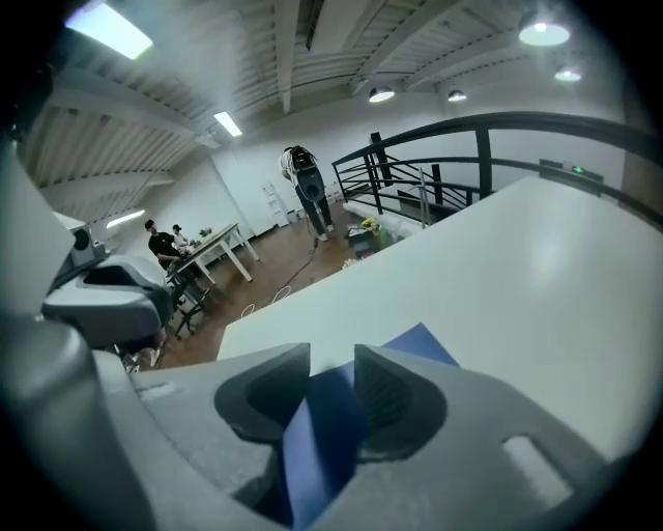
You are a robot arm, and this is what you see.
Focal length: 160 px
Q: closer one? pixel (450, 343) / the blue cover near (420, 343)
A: pixel (450, 343)
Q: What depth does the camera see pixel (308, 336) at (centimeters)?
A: 14.3 cm
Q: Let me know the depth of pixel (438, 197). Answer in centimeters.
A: 369.3 cm
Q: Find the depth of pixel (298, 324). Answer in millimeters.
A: 159 mm
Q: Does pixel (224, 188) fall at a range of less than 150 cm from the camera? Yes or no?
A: no
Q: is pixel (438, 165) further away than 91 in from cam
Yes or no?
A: yes
